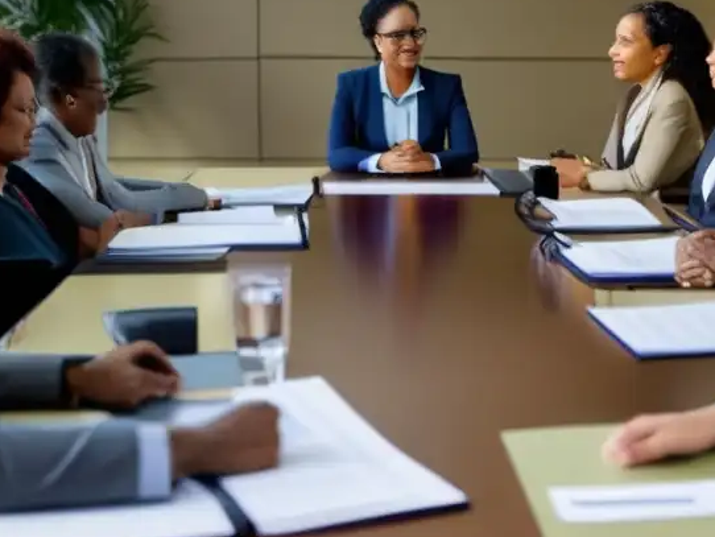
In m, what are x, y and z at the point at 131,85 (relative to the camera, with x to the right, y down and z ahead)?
(-1.14, -0.93, 7.53)

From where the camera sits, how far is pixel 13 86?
2.96 metres

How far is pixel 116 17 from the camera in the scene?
7428mm

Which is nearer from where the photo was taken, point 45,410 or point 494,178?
point 45,410

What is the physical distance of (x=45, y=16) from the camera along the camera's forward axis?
7.06 m

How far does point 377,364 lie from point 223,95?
19.4 feet

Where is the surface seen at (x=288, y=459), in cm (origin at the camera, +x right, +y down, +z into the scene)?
(-7, 20, 156)

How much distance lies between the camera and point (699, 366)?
1973mm

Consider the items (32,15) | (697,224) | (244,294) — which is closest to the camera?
(244,294)

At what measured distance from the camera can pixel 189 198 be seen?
382 cm

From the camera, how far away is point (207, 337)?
221 cm

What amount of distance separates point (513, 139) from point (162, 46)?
1905 millimetres

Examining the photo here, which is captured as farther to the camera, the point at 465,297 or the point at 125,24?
the point at 125,24

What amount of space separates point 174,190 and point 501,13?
4155 mm

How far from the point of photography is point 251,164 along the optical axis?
7.91 m

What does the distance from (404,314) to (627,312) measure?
0.36 m

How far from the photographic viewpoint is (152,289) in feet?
8.61

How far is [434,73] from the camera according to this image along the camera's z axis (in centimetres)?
512

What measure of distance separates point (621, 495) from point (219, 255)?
168cm

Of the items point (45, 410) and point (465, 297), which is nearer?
point (45, 410)

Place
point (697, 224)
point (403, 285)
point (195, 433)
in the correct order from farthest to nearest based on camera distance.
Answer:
point (697, 224), point (403, 285), point (195, 433)

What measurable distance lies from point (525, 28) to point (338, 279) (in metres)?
5.26

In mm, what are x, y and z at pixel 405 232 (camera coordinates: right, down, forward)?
(108, -80, 3282)
